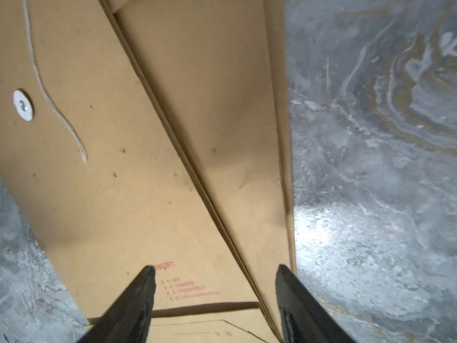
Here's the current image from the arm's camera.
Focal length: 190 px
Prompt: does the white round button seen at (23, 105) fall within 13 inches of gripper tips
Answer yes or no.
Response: Yes

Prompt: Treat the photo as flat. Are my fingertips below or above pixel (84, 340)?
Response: Above

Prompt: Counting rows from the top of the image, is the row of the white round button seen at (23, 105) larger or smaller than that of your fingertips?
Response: Smaller

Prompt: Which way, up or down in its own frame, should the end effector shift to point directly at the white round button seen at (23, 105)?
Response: Up

